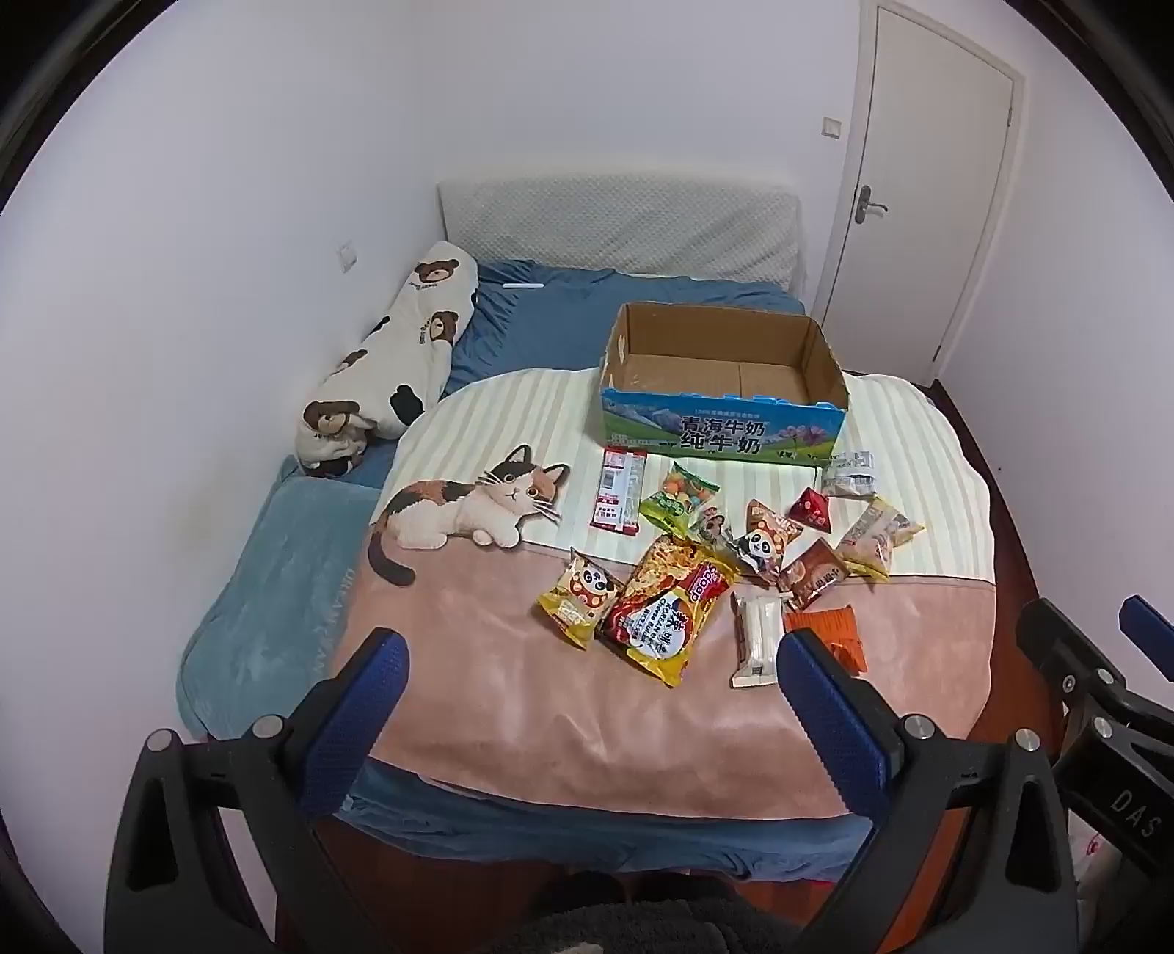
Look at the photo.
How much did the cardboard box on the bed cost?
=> I can't tell the box's price from the photo.
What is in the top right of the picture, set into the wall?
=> A white door
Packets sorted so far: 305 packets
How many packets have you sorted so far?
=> 305 packets
What's nearer the camera in this picture, the bear-print bolster near (396, 359) or the cat-print blanket near (476, 682)? Answer in a sentence.
=> That would be the cat-print blanket.
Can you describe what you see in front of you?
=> I see a bed in a small white-walled room, with an assortment of packaged snacks and an open cardboard box laid out on its cover, and my gripper's blue-padded jaws in the foreground.
